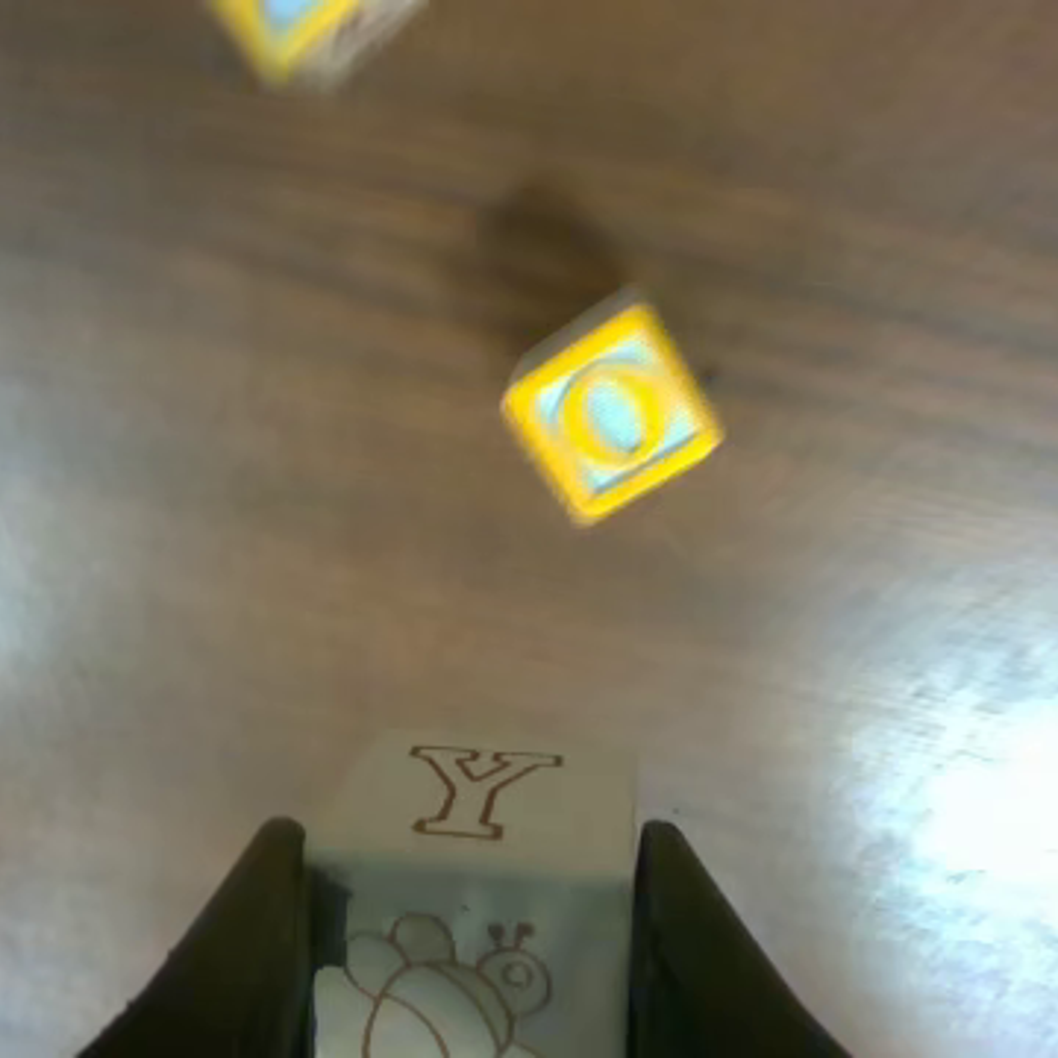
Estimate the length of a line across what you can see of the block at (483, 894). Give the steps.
Physical size ≈ 2.6 cm
Edges: (321, 894), (630, 894)
Size in the image = 630 - 321 = 309 px
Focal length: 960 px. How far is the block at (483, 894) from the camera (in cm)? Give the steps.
Distance from the camera = focal length × physical size / size in the image = 960 × 2.6 / 309 = 8.1 cm
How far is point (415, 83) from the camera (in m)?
0.197
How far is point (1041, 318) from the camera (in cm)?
19.3
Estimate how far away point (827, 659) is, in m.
0.224
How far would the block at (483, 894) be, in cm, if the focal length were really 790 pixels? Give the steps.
Distance from the camera = focal length × physical size / size in the image = 790 × 2.6 / 309 = 6.6 cm
